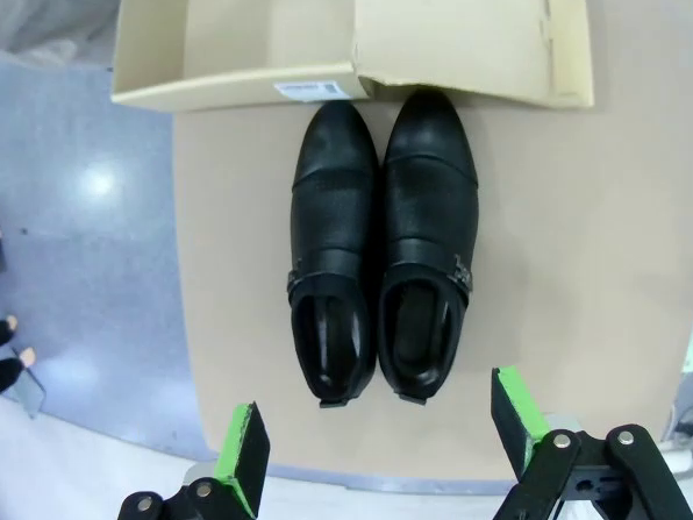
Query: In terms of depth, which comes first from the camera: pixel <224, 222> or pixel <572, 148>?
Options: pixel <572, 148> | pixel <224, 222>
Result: pixel <572, 148>
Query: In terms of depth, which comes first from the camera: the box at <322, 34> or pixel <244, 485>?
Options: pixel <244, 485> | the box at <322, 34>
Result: pixel <244, 485>
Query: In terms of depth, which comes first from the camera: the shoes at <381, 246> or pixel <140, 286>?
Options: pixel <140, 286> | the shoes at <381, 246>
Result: the shoes at <381, 246>
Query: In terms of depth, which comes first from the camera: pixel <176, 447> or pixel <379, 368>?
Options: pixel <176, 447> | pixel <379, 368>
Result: pixel <379, 368>
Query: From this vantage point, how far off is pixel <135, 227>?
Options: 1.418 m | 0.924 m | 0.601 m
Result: 1.418 m
